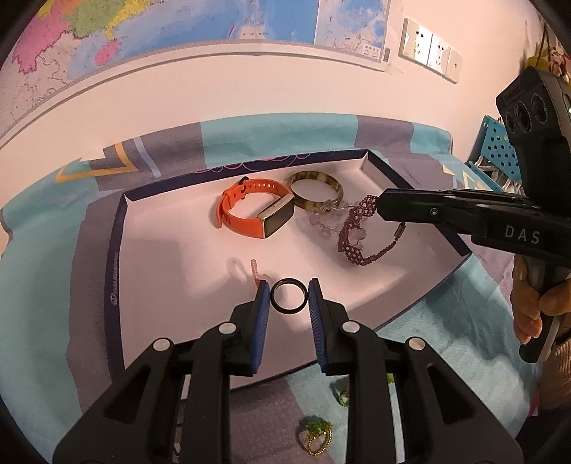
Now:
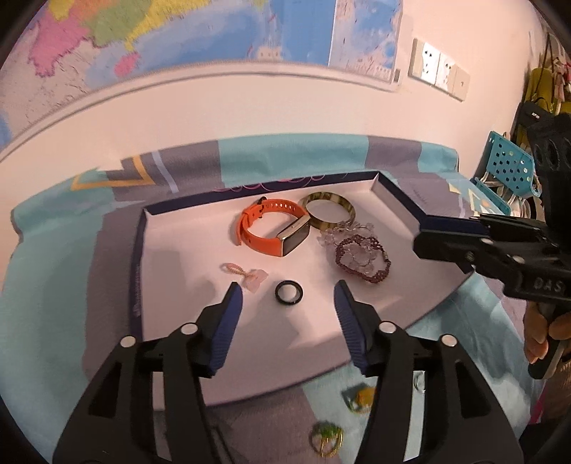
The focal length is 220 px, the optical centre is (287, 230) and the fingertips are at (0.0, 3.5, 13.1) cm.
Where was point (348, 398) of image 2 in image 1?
[337, 390]
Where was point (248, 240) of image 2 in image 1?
[228, 222]
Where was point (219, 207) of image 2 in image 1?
[200, 189]
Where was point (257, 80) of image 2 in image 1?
[240, 60]
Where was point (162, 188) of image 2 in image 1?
[145, 174]
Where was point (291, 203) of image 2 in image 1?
[275, 182]
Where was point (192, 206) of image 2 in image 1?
[172, 190]
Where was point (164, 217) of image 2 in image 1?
[144, 203]
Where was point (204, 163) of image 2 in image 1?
[186, 146]
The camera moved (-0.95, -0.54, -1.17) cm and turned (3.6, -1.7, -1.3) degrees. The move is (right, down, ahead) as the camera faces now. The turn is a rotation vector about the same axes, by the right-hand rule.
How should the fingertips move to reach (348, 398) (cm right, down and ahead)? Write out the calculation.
In image 1: (337, 390)
Lens distortion: too large to triangulate
Estimated depth ≈ 11.5 cm
Right of the camera ≈ 4.3 cm
Down from the camera ≈ 11.6 cm
Offset = (right, down, depth) - fingertips = (4.3, 11.6, 11.5) - (0.0, 3.5, 13.1) = (4.3, 8.1, -1.6) cm
Between the fingers? no
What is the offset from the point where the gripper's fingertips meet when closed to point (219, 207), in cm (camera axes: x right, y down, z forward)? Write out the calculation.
In image 1: (200, 189)
Lens distortion: too large to triangulate
Estimated depth ≈ 22.2 cm
Right of the camera ≈ -7.1 cm
Down from the camera ≈ -2.5 cm
Offset = (right, down, depth) - fingertips = (-7.1, -2.5, 22.2) - (0.0, 3.5, 13.1) = (-7.1, -6.0, 9.1) cm
Between the fingers? no
